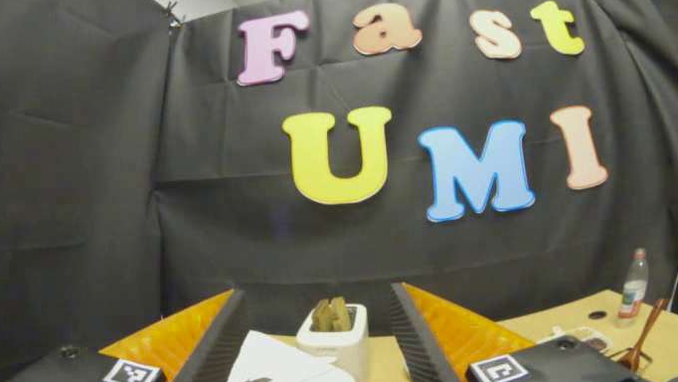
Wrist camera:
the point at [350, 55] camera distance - 106.6 cm
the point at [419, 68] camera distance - 100.4 cm
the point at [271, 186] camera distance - 105.2 cm
